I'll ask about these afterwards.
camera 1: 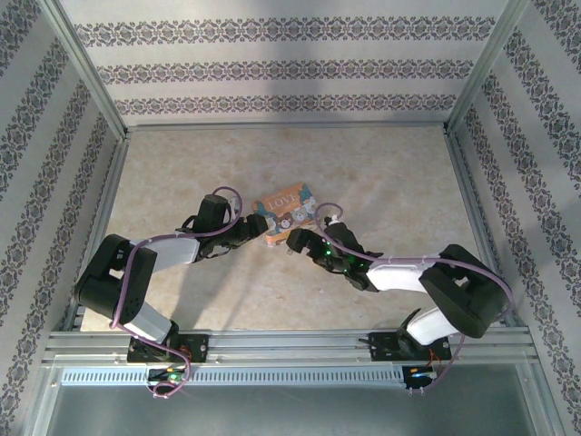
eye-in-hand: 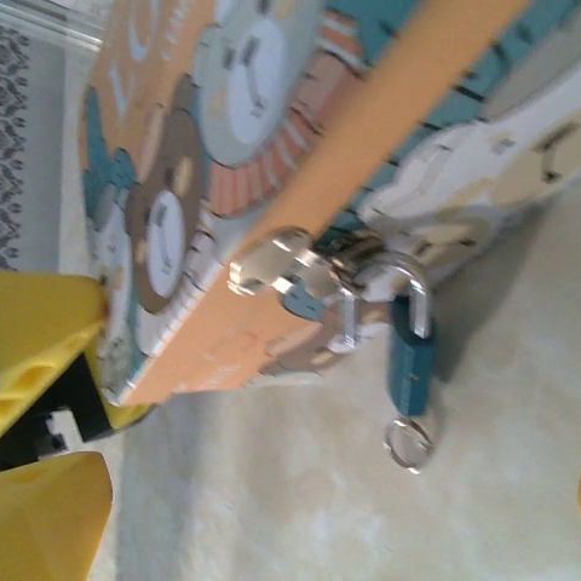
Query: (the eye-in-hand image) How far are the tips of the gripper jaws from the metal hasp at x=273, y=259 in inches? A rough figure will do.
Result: 2 inches
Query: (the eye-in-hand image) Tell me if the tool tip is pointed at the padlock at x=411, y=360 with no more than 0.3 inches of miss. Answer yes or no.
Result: no
